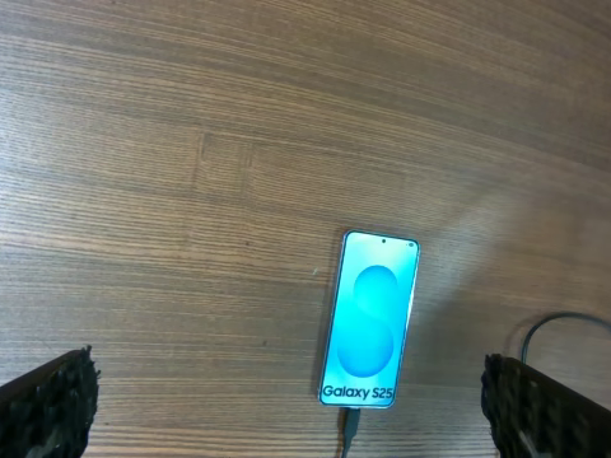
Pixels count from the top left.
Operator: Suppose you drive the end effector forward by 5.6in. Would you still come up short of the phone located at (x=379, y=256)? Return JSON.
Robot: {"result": true}
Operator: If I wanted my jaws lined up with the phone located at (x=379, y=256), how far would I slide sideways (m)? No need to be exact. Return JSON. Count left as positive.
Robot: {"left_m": -0.07}
